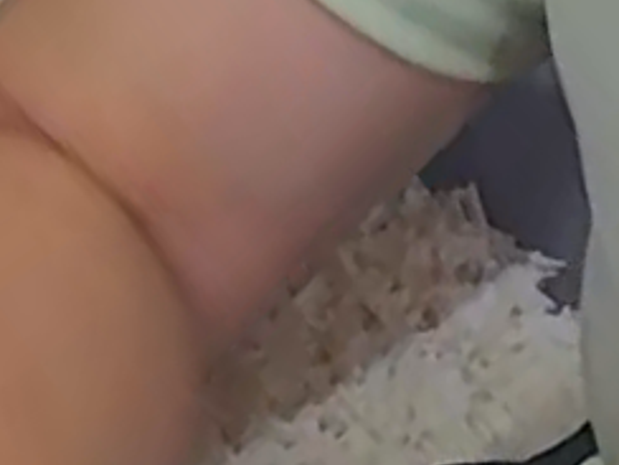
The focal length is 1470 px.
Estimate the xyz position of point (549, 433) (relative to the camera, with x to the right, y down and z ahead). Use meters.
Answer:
(0.175, 0.147, 1.082)

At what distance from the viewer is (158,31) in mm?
303

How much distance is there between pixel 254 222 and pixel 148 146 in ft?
0.093

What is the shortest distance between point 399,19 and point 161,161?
0.057 metres

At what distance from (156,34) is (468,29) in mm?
65

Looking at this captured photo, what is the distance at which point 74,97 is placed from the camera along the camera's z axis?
11.84 inches

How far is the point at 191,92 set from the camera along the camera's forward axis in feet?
0.992

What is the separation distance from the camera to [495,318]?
1.120m

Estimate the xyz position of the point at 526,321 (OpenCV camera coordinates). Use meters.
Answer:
(0.166, 0.068, 1.136)

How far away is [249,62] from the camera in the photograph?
0.305 m

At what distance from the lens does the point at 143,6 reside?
0.303 meters

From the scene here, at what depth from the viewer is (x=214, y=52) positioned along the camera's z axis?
0.993ft

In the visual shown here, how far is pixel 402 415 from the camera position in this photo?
3.491 ft

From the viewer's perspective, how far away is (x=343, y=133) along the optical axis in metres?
0.312

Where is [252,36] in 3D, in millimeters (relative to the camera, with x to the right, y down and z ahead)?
(-12, -40, 304)
